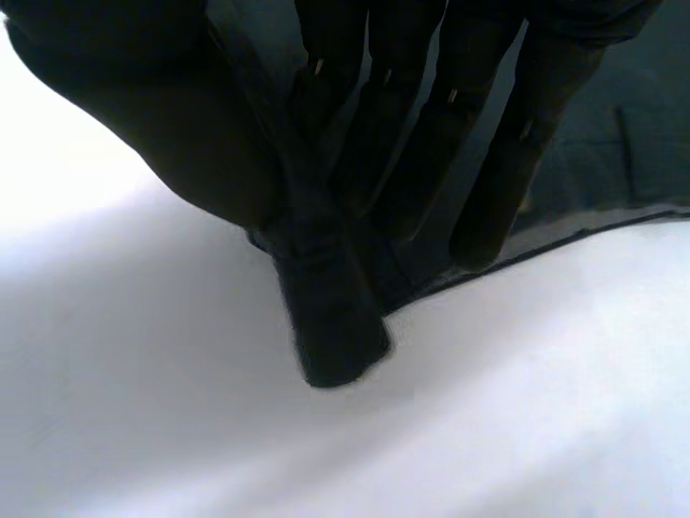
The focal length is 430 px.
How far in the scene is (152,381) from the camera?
0.286 metres

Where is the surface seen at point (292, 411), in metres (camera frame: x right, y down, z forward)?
(-0.034, 0.110, 0.299)

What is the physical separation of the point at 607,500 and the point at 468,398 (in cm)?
13.9

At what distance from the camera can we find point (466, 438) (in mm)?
317

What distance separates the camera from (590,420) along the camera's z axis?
1.101 ft

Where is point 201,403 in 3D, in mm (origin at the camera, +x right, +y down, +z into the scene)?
(-96, 101, 289)

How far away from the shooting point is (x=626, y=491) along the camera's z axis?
33.3 centimetres

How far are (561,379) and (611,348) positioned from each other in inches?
2.01

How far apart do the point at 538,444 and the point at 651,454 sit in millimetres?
100

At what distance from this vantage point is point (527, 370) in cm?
33.3

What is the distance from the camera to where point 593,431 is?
1.098 ft

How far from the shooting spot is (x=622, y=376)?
0.342 meters

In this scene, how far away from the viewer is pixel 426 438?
1.025ft

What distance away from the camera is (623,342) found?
0.344 meters

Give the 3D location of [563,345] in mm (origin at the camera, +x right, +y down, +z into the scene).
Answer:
(178, 72, 338)
